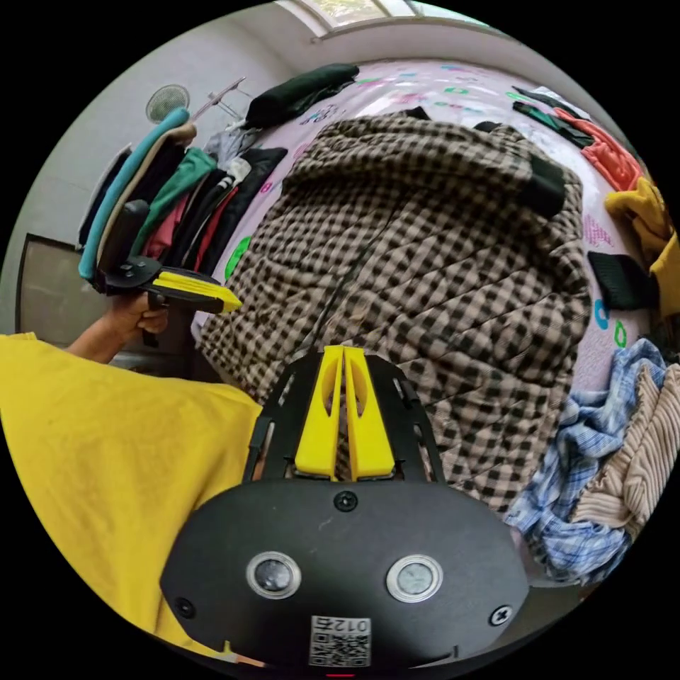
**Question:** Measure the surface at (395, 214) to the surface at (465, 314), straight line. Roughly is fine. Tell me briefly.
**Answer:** Just about 7 inches.

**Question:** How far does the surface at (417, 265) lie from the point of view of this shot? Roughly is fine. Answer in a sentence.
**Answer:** I'd estimate 9 inches.

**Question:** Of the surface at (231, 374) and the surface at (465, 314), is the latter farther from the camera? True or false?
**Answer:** false

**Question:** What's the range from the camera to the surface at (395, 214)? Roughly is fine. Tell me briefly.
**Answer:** About 9 inches.

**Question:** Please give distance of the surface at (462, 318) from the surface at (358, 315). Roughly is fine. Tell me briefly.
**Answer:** Just about 5 inches.

